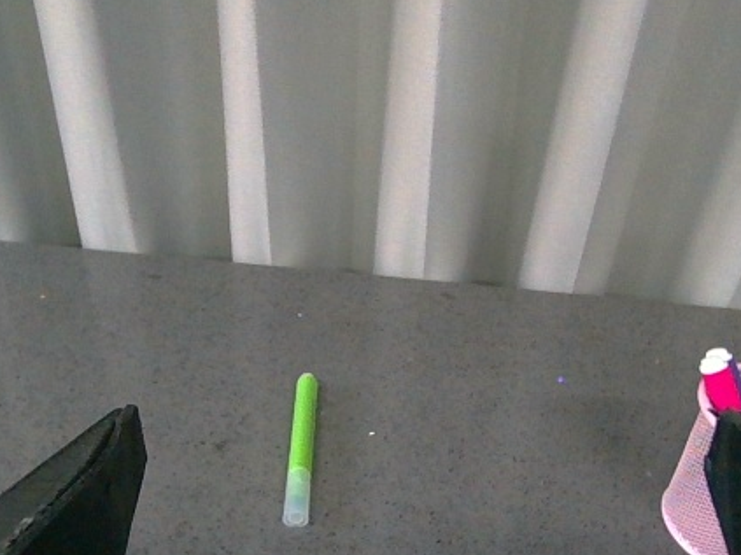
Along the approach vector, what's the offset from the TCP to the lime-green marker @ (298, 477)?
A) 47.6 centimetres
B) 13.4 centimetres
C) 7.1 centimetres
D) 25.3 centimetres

D

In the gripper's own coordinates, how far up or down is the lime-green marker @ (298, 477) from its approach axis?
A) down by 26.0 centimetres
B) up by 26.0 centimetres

A

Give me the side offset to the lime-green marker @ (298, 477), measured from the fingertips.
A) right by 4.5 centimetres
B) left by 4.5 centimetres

B

